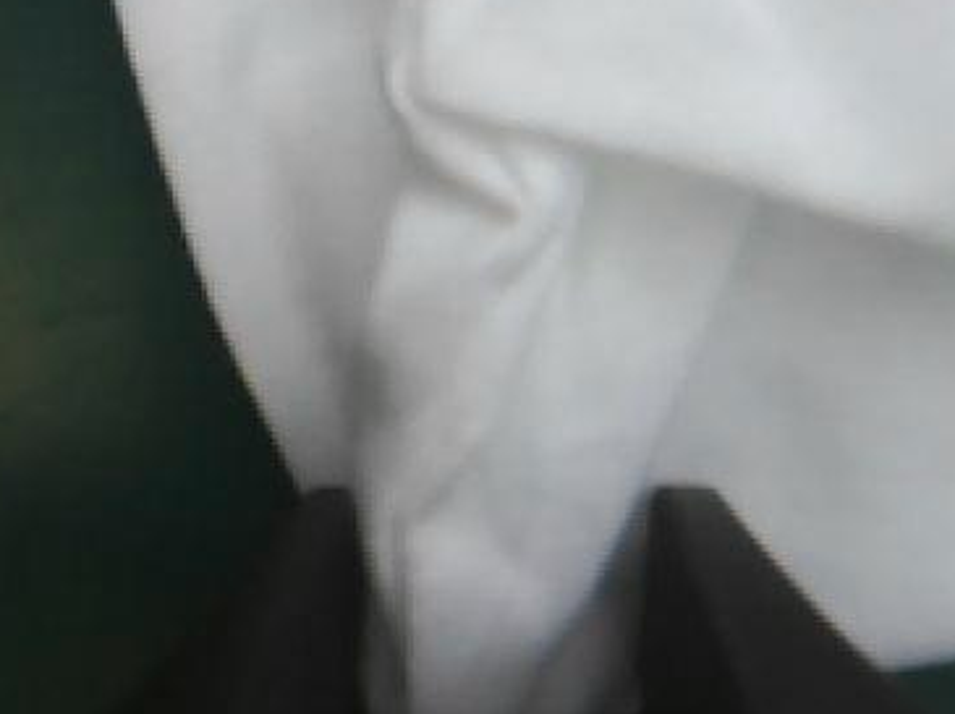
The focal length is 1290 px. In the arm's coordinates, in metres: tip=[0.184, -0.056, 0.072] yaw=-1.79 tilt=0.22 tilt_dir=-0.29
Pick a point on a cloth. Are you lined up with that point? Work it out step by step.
Cloth: at (796, 92)
Spot straight below the gripper: (527, 575)
Offset right in the image ≈ 0.021 m
Offset up in the image ≈ 0.045 m
Image right, in the arm's axes = (cos(yaw), sin(yaw)) = (cos(-1.79), sin(-1.79)) = (-0.217, -0.976)
Image up, in the arm's axes = (-sin(yaw), cos(yaw)) = (0.976, -0.217)
Move = offset right · image right + offset up · image up = 0.021 · (-0.217, -0.976) + 0.045 · (0.976, -0.217) = (0.039, -0.030) m
Goal = tip + move = (0.184, -0.056) + (0.039, -0.030) = (0.223, -0.086) m
Distance to move = √(0.039² + (-0.030)²) = 0.049 m
Lined up (within 0.02 m)? 0.049 ≥ 0.02, so no
